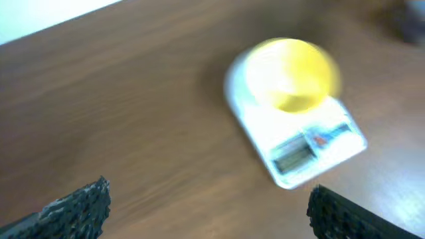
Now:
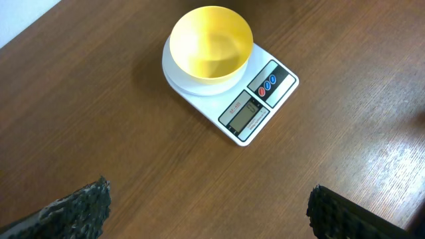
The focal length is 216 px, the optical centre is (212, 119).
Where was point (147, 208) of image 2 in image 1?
[164, 212]
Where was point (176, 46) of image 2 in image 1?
[253, 66]
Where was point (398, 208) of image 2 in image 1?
out of view
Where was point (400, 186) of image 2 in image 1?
out of view
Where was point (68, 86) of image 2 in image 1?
[134, 65]
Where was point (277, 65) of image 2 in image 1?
[348, 122]
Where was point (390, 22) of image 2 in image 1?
out of view
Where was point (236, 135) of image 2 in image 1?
[279, 173]
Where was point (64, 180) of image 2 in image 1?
[98, 151]
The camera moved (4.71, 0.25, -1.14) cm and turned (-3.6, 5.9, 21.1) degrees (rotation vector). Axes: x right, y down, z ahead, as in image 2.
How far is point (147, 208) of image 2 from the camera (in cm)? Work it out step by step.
Same point in image 1: (164, 212)
Lens distortion: small
With the camera's turn undone = (164, 212) rotated by (3.6, -5.9, -21.1) degrees = (177, 213)
Disparity in x = 177 - 147 = 30 px
Pixels from centre = 177 - 212 = -35 px
Depth = (focal length × move right - pixels from centre × move ahead) / disparity = (216 × 4.71 - (-35) × (-1.14)) / 30 = (1017.36 - 39.9) / 30 = 977.46 / 30 = 32.6 cm
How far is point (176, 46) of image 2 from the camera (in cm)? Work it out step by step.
Same point in image 1: (253, 66)
Lens distortion: small
With the camera's turn undone = (253, 66) rotated by (3.6, -5.9, -21.1) degrees = (207, 45)
Disparity in x = 207 - 176 = 31 px
Pixels from centre = 207 - 212 = -5 px
Depth = (focal length × move right - pixels from centre × move ahead) / disparity = (216 × 4.71 - (-5) × (-1.14)) / 31 = (1017.36 - 5.7) / 31 = 1011.66 / 31 = 32.6 cm
